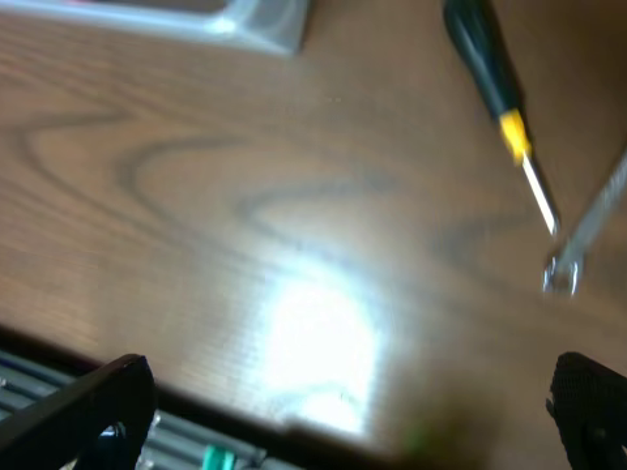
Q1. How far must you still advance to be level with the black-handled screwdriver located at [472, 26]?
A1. about 18.3 centimeters

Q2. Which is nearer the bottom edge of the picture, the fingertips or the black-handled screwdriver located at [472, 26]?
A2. the fingertips

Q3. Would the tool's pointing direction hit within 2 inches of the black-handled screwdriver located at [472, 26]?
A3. nope

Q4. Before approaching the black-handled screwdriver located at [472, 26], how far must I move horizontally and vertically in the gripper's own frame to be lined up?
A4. 6.8 centimeters to the right, 7.8 centimeters up

